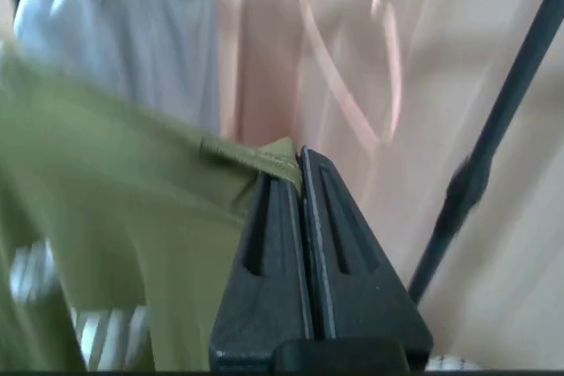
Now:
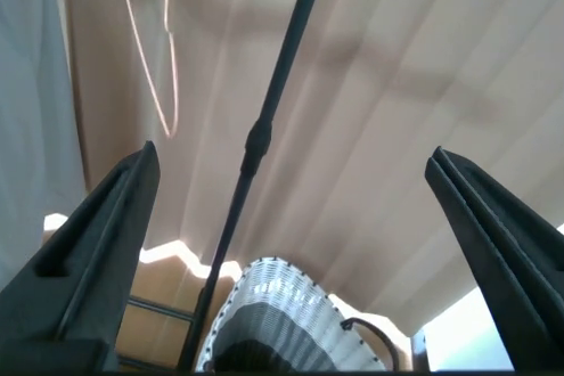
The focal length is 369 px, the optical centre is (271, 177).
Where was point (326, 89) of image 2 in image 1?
[545, 135]
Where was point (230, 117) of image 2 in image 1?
[404, 174]
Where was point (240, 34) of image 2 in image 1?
[426, 71]
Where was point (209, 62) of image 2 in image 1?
[383, 107]
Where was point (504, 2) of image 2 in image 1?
out of view
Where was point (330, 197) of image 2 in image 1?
[542, 287]
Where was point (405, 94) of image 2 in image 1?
out of view
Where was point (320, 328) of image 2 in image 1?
out of view
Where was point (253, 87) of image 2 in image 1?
[438, 135]
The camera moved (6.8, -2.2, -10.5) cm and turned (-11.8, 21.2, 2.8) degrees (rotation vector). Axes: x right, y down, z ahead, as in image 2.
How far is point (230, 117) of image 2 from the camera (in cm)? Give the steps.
Same point in image 1: (404, 174)
Lens distortion: small
With the camera's turn undone = (404, 174) rotated by (11.8, -21.2, -2.8) degrees = (261, 95)
Disparity in x = 261 - 230 = 31 px
Pixels from centre = 261 - 271 = -10 px
Depth = (focal length · move right - pixels from centre · move ahead) / disparity = (369 · 6.8 - (-10) · (-10.5)) / 31 = (2509.2 - 105) / 31 = 2404.2 / 31 = 77.6 cm
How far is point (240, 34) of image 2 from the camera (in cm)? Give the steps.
Same point in image 1: (426, 71)
Lens distortion: small
With the camera's turn undone = (426, 71) rotated by (11.8, -21.2, -2.8) degrees = (280, -10)
Disparity in y = -10 - 34 = -44 px
Pixels from centre = -10 - 177 = -187 px
Depth = (focal length · move down - pixels from centre · move ahead) / disparity = (369 · (-2.2) - (-187) · (-10.5)) / (-44) = (-811.8 - 1963.5) / (-44) = -2775.3 / (-44) = 63.1 cm
